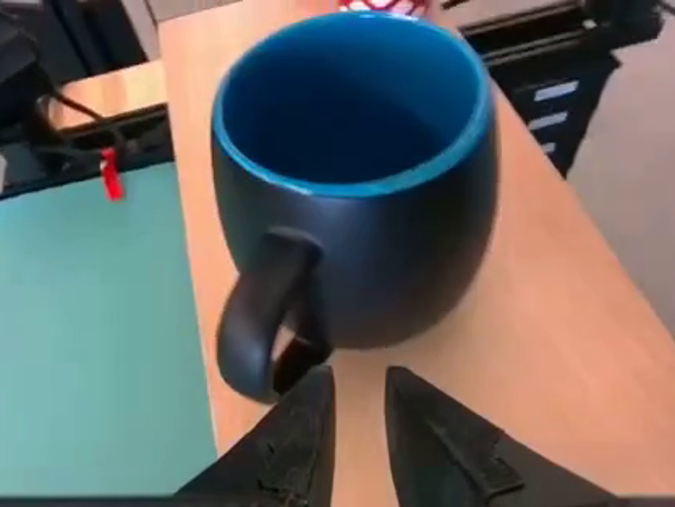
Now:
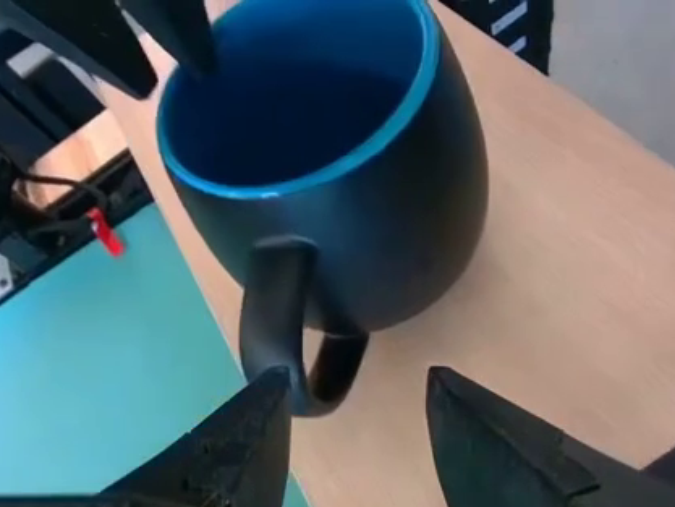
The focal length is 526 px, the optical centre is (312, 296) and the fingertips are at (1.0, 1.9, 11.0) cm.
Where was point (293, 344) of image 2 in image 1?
[269, 336]
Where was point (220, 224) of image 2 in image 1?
[241, 199]
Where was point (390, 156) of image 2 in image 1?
[413, 197]
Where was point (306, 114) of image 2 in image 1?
[347, 135]
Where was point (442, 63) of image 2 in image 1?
[486, 137]
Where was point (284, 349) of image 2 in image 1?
[259, 333]
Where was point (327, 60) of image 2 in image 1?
[383, 95]
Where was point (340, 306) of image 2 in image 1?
[319, 316]
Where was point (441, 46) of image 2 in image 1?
[490, 121]
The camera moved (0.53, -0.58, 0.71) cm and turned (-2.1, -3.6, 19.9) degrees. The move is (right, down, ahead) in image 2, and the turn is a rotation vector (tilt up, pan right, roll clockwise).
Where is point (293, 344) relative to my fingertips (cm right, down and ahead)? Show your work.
Match in image 1: (269, 336)
Lens distortion: small
With the camera's turn undone = (269, 336) rotated by (2.1, 3.6, -19.9) degrees = (314, 323)
Shift in x = 314 − 293 = 21 px
Pixels from centre = 314 − 312 = 2 px
Depth = (focal length × move right − pixels from centre × move ahead) ÷ shift = (526 × 0.53 − 2 × 0.71) ÷ 21 = (278.78 − 1.42) ÷ 21 = 277.36 ÷ 21 = 13.2 cm
Right of the camera = (x − centre x) × depth ÷ focal length = (293 − 312) × 13.2 ÷ 526 = -0.5 cm
Down from the camera = (y − centre y) × depth ÷ focal length = (344 − 296) × 13.2 ÷ 526 = 1.2 cm
Offset = (right, down, depth) − fingertips = (-0.5, 1.2, 13.2) − (1.0, 1.9, 11.0) = (-1.5, -0.7, 2.2) cm
Would the fingertips close on that exact spot? no
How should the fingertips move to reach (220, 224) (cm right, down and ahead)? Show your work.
Match in image 1: (241, 199)
Lens distortion: small
With the camera's turn undone = (241, 199) rotated by (2.1, 3.6, -19.9) degrees = (241, 205)
Shift in x = 241 − 220 = 21 px
Pixels from centre = 241 − 312 = -71 px
Depth = (focal length × move right − pixels from centre × move ahead) ÷ shift = (526 × 0.53 − (-71) × 0.71) ÷ 21 = (278.78 − (-50.41)) ÷ 21 = 329.19 ÷ 21 = 15.7 cm
Right of the camera = (x − centre x) × depth ÷ focal length = (220 − 312) × 15.7 ÷ 526 = -2.7 cm
Down from the camera = (y − centre y) × depth ÷ focal length = (224 − 296) × 15.7 ÷ 526 = -2.1 cm
Offset = (right, down, depth) − fingertips = (-2.7, -2.1, 15.7) − (1.0, 1.9, 11.0) = (-3.7, -4.0, 4.7) cm
Would the fingertips close on that exact spot? no
